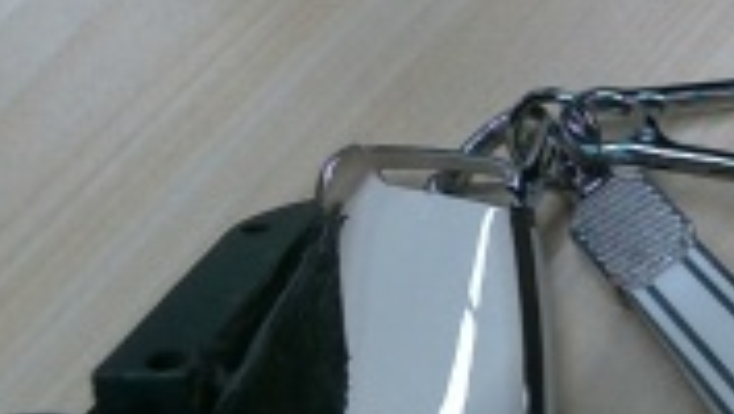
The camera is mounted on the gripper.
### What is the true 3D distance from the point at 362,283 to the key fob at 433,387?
around 21mm

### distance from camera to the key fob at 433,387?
around 135mm

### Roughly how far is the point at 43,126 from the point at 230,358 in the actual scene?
around 131mm

